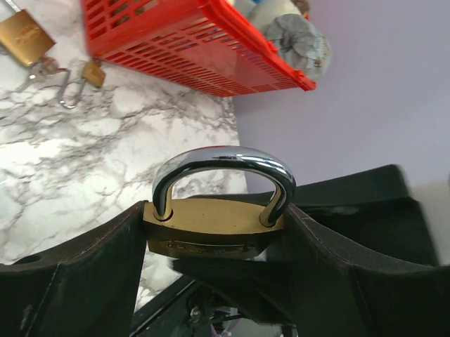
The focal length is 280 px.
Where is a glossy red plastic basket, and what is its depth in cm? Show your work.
Location: (199, 45)
Edge pixels: (88, 48), (275, 48)
Apparent size = 275 - 88 = 187 px
Physical size ≈ 26.1 cm
Distance = focal length * physical size / apparent size = 280 * 26.1 / 187 = 39.1 cm
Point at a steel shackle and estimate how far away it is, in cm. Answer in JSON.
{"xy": [241, 158], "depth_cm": 8.7}
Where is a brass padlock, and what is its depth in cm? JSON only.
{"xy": [183, 227], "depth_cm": 11.9}
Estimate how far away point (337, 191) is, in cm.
15.8
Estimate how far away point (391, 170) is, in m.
0.151
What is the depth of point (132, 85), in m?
0.470
